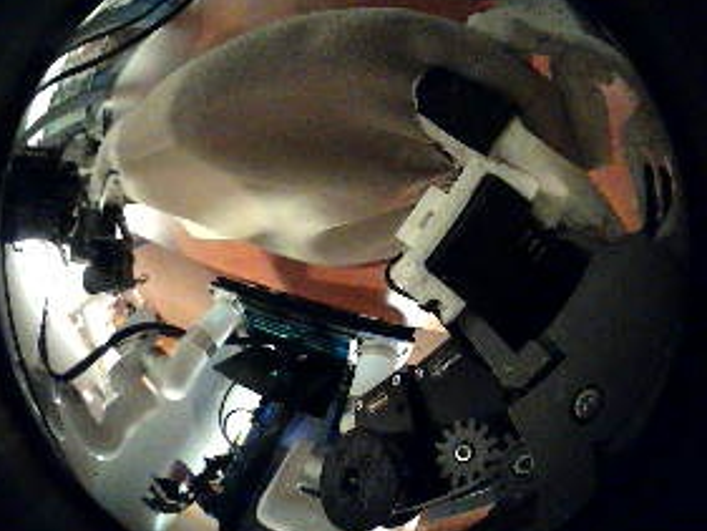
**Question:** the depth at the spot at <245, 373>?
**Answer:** approx. 461 millimeters

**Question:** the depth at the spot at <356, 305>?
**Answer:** approx. 302 millimeters

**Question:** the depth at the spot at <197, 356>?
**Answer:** approx. 356 millimeters

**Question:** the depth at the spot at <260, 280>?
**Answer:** approx. 331 millimeters

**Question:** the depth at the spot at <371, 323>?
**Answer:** approx. 433 millimeters

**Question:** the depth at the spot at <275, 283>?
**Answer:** approx. 324 millimeters

